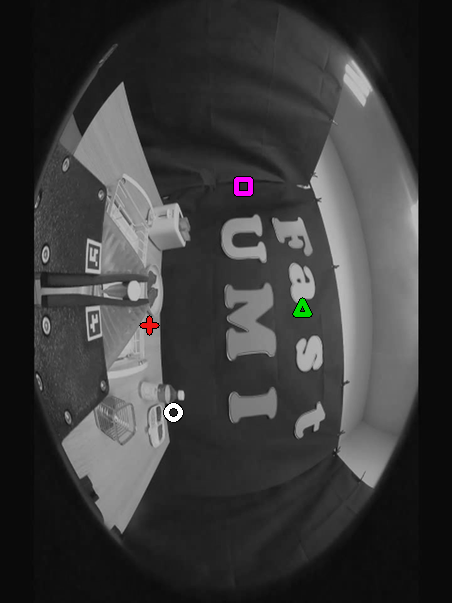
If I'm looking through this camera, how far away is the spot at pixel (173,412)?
Roughly 80.3 cm.

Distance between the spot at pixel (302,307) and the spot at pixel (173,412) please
Roughly 84.9 cm.

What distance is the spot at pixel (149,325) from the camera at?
Roughly 74.2 cm.

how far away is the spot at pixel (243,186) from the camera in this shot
Roughly 102.2 cm.

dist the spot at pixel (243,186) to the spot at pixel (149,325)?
Roughly 90.8 cm.

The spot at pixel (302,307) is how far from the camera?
Roughly 94.6 cm.

